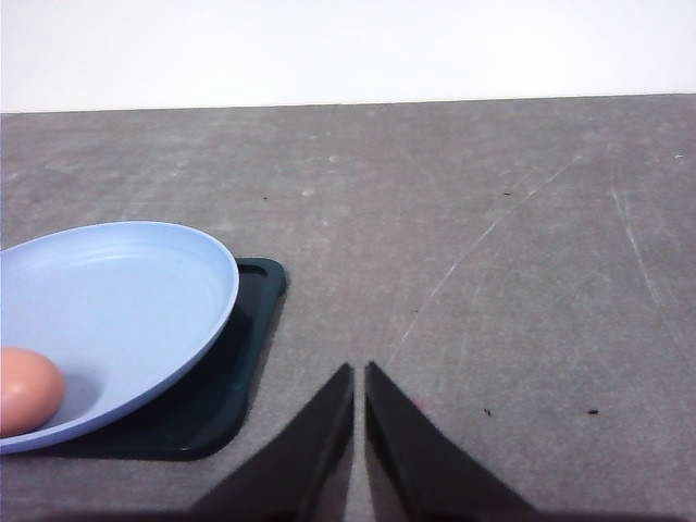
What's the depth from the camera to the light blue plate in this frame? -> 325 mm
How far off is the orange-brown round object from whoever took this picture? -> 235 mm
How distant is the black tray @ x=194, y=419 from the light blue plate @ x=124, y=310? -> 111 mm
